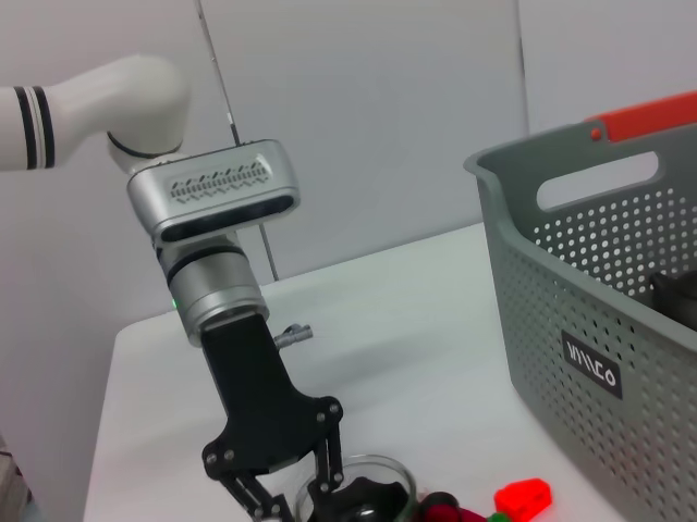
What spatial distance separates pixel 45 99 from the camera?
17.40 inches

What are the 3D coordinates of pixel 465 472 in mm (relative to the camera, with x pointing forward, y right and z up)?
(483, 80, -153)

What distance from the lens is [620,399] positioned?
0.365 meters

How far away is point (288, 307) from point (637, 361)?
1.754ft

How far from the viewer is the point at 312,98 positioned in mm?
839

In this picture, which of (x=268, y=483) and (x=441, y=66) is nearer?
(x=268, y=483)

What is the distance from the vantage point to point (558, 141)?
524 mm

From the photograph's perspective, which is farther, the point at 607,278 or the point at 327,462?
the point at 607,278

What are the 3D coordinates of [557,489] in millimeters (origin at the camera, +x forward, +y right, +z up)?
(448, 136, -153)

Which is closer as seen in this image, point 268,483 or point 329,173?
point 268,483

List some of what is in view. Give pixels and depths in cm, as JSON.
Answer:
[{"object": "teacup", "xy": [365, 487], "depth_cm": 41.7}]

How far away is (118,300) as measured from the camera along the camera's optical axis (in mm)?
877

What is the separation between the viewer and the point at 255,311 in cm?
44.5

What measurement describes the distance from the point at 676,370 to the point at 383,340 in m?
0.399

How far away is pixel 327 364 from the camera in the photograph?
2.190 ft

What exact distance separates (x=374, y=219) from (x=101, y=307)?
1.251ft

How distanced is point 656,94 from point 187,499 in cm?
79.4

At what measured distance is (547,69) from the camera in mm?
877
